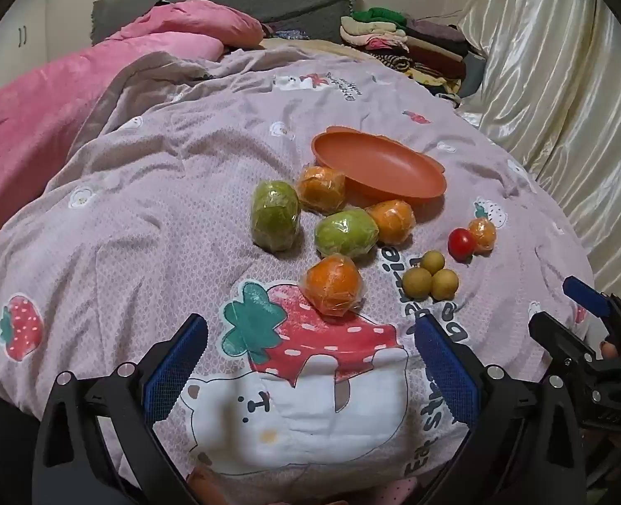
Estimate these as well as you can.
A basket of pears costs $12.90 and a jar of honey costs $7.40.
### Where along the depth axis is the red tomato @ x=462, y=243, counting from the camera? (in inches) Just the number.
8.6

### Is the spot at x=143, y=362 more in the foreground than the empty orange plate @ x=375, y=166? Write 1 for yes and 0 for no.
1

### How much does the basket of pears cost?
$12.90

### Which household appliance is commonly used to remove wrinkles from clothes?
An iron

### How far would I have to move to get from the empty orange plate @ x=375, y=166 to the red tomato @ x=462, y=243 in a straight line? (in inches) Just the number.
5.4

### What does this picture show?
It shows an orange plate and an assortment of small, round, fruit-like items on a patterned bedspread, with black gripper jaws in the foreground.

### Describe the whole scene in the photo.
A bed is covered with a pale pinkish sheet printed with strawberries and a white bear, and on it sit an empty orange plate and several green, orange, red and brownish round items, some wrapped in clear plastic. Black gripper jaws with blue pads reach in from the bottom and right side. Behind are a bright pink cover, a stack of folded fabrics and a shiny cream curtain.

